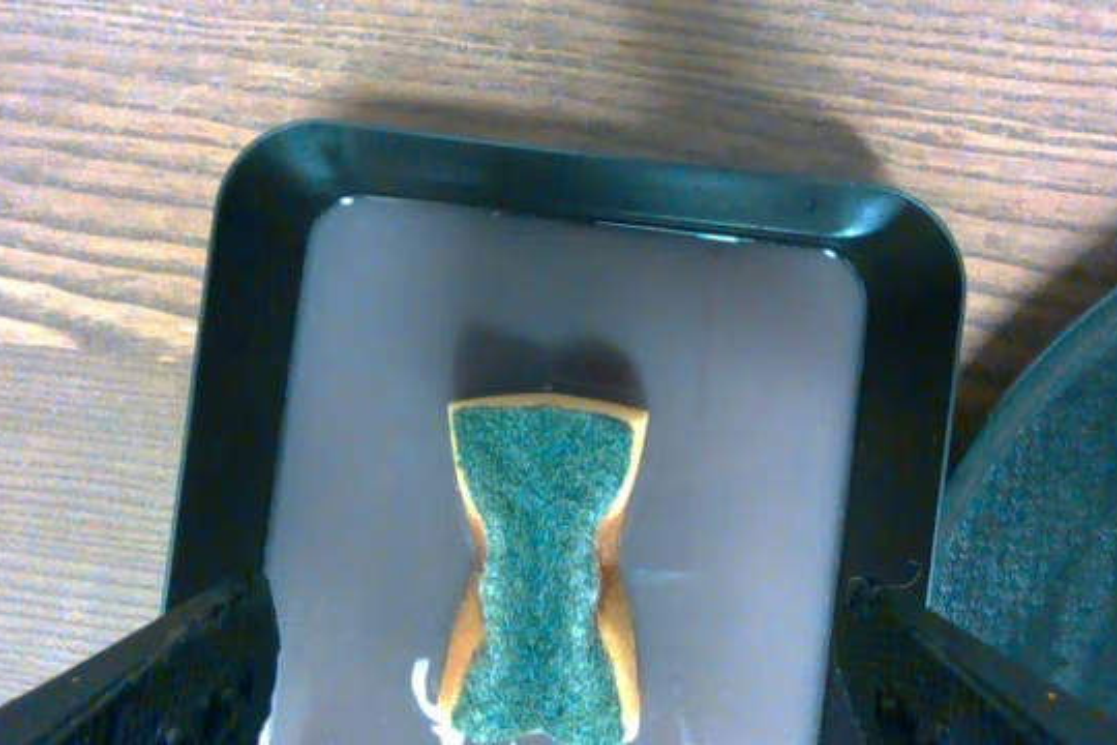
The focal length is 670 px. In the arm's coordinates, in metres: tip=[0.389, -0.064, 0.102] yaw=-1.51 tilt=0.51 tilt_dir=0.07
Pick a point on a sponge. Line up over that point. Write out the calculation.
Sponge: at (540, 675)
Going straight down, the gripper lands at: (555, 521)
Gap right in the picture ≈ -0.002 m
Gap up in the picture ≈ -0.039 m
Picture right, in the arm's axes = (cos(yaw), sin(yaw)) = (cos(-1.51), sin(-1.51)) = (0.061, -0.998)
Picture up, in the arm's axes = (-sin(yaw), cos(yaw)) = (0.998, 0.061)
Move = gap right * picture right + gap up * picture up = -0.002 * (0.061, -0.998) + (-0.039) * (0.998, 0.061) = (-0.039, 0.000) m
Target = tip + move = (0.389, -0.064) + (-0.039, 0.000) = (0.350, -0.064) m
Distance to move = sqrt((-0.039)^2 + 0.000^2) = 0.039 m
Lined up before moving (within 0.02 m)? 0.039 >= 0.02, so no
